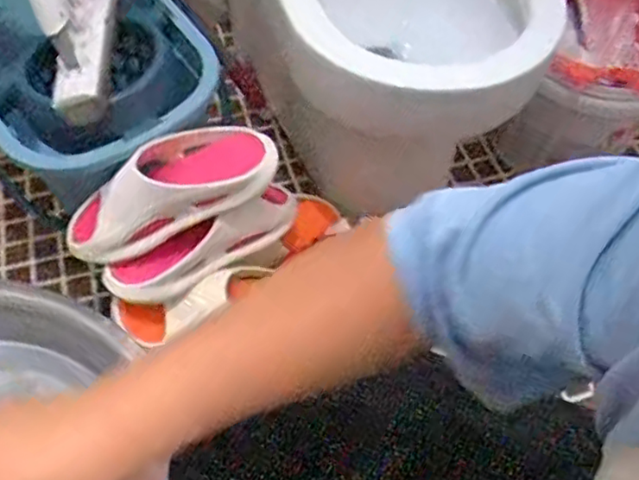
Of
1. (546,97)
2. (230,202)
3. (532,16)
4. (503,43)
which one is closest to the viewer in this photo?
(230,202)

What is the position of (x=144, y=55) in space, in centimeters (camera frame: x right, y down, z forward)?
(-22.6, -23.8, 83.1)

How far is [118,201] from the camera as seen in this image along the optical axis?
0.73 meters

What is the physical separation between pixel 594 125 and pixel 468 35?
0.33m

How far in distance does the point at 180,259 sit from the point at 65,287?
300mm

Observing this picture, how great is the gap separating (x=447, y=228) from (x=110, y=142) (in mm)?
561

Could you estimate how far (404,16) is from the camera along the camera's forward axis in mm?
1248

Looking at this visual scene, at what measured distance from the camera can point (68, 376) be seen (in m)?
0.82

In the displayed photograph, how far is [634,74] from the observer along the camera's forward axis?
0.84m

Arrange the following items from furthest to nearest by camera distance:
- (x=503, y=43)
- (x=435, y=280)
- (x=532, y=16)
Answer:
(x=503, y=43) > (x=532, y=16) > (x=435, y=280)

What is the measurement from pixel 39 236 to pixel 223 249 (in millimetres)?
411

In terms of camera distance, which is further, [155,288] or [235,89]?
[235,89]

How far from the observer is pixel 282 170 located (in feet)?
3.73

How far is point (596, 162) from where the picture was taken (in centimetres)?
30.4

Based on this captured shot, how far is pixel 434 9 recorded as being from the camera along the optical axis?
44.94 inches

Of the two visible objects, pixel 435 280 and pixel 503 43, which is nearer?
pixel 435 280

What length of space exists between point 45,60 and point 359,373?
0.59 meters

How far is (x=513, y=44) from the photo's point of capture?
109.0 cm

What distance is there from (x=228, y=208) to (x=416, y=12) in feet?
2.15

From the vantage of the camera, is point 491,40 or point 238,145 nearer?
point 238,145

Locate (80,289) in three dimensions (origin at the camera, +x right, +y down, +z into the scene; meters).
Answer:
(-0.358, 0.074, 0.965)

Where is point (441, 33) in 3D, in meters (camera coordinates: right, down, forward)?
(0.231, -0.391, 1.218)

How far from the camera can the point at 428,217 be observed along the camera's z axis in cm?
34.2
